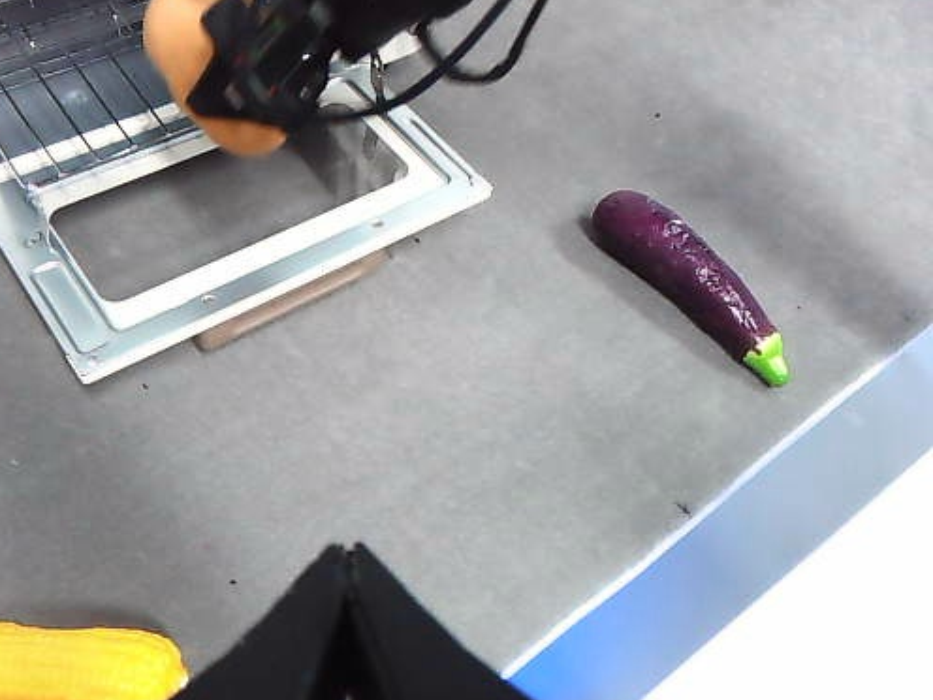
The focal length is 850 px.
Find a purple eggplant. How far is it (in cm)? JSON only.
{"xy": [642, 234], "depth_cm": 58.2}
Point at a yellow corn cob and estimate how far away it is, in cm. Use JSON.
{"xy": [91, 676], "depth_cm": 39.6}
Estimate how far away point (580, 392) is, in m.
0.546
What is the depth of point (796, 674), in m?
0.469
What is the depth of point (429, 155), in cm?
57.8
